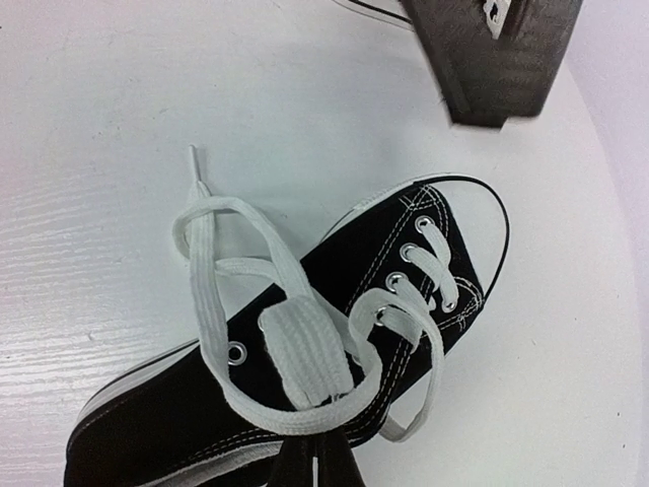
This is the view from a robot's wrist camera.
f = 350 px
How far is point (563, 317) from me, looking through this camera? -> 10.1 in
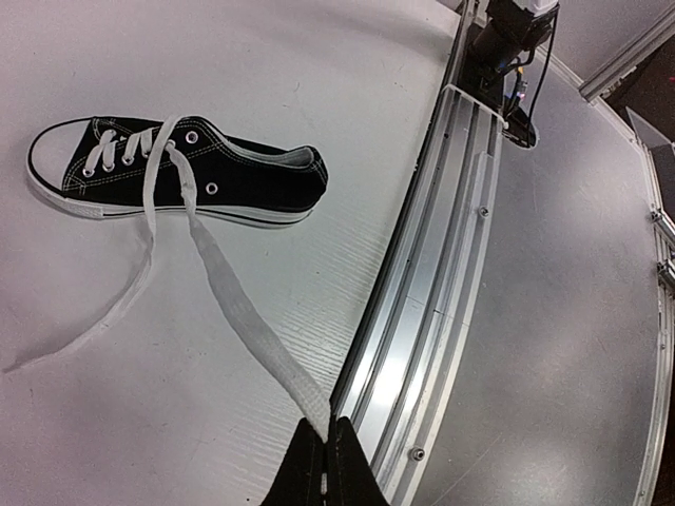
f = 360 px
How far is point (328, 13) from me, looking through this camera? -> 16.5 in
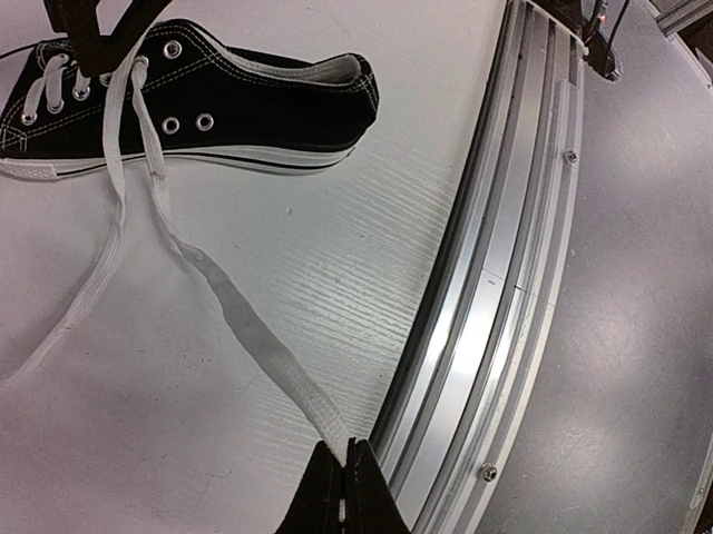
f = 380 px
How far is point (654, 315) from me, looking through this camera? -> 10.9 in
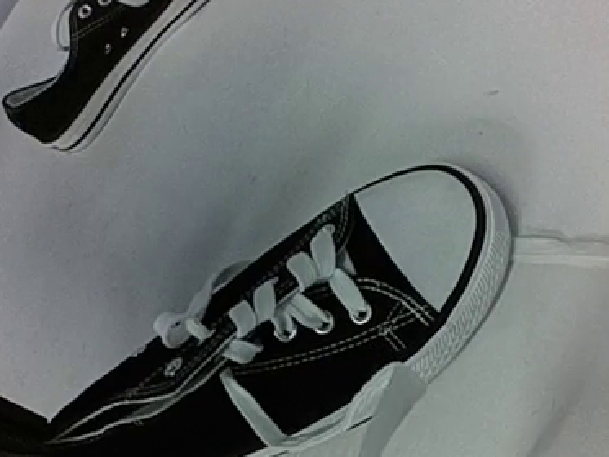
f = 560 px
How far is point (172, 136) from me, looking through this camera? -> 14.8 in
